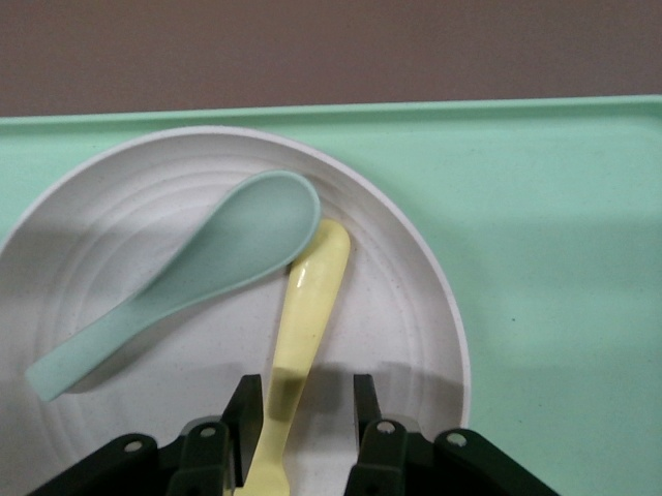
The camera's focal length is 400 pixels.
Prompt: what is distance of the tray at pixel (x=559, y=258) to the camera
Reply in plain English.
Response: Maybe 17.4 centimeters.

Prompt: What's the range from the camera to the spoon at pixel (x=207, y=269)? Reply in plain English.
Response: Close to 16.3 centimeters.

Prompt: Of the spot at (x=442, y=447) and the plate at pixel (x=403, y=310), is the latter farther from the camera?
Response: Yes

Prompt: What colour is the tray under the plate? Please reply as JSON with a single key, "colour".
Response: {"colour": "light green"}

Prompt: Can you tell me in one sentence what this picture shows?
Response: A pale round plate holding a blue-green spoon and a yellow utensil sits on a light green tray, with black gripper fingers reaching in from below.

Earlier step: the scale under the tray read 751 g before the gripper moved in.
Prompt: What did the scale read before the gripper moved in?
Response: 751 g

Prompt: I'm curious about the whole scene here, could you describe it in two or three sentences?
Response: A light green tray rests against a plain brown background, with a whitish round plate on its left side. A blue-green spoon lies across a yellow utensil on the plate. Two black gripper fingers with visible screws come in from the bottom edge and cast shadows on the plate.

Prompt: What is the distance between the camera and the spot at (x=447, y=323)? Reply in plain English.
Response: The depth is 16.1 centimeters.

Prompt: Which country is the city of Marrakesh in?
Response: Marrakesh is in Morocco.

